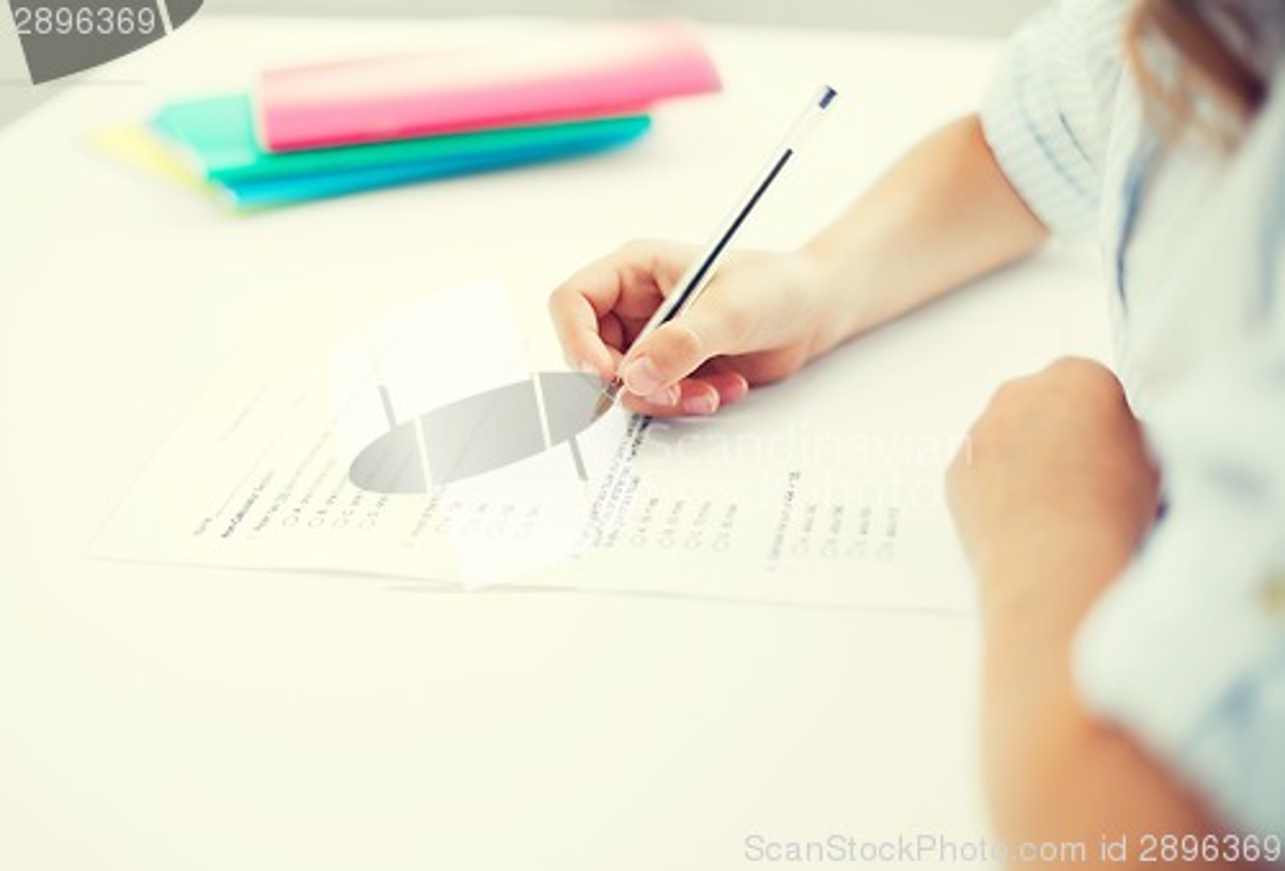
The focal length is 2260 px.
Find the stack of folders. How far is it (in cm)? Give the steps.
Pixel: (435, 111)
Edges: (168, 152), (713, 65)
Span in pixels = sqrt((713 - 168)^2 + (152 - 65)^2) = 552 px
Actual span: about 32.9 cm
Depth = focal length * actual span / span in pixels = 2260 * 32.9 / 552 = 134.7 cm
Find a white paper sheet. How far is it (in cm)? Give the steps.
Pixel: (551, 507)
Edges: (165, 453), (944, 507)
Span in pixels = sqrt((944 - 165)^2 + (507 - 453)^2) = 781 px
Actual span: about 35.7 cm
Depth = focal length * actual span / span in pixels = 2260 * 35.7 / 781 = 103.3 cm
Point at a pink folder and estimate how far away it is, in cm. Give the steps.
Pixel: (484, 86)
Edges: (258, 122), (710, 60)
Span in pixels = sqrt((710 - 258)^2 + (122 - 60)^2) = 456 px
Actual span: about 27.6 cm
Depth = focal length * actual span / span in pixels = 2260 * 27.6 / 456 = 136.8 cm
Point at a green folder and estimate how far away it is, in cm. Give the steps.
Pixel: (363, 168)
Edges: (183, 152), (646, 127)
Span in pixels = sqrt((646 - 183)^2 + (152 - 127)^2) = 464 px
Actual span: about 27.4 cm
Depth = focal length * actual span / span in pixels = 2260 * 27.4 / 464 = 133.5 cm
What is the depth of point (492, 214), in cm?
129.4
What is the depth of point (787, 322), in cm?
110.2
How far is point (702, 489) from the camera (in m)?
1.03
